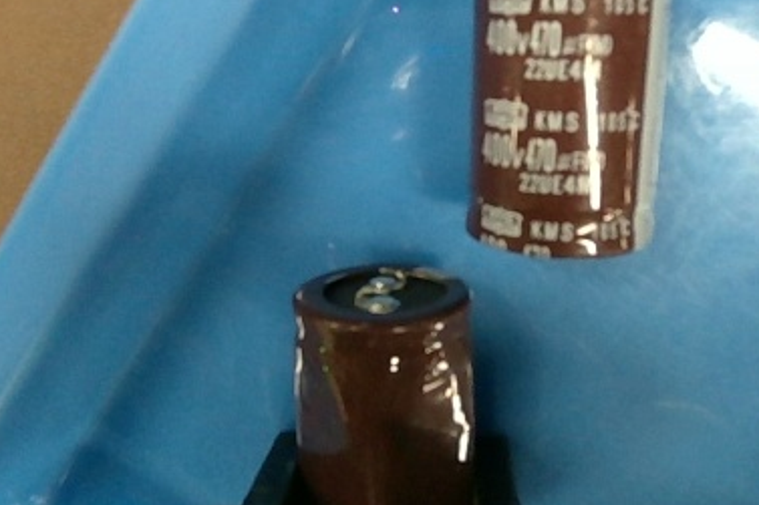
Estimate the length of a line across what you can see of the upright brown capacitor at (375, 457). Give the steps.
Real span ≈ 3.0 cm
Edge pixels: (298, 459), (473, 456)
Apparent span = sqrt((473 - 298)^2 + (459 - 456)^2) = 175 px
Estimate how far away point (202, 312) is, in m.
0.149
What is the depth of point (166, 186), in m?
0.120
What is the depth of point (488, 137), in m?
0.115
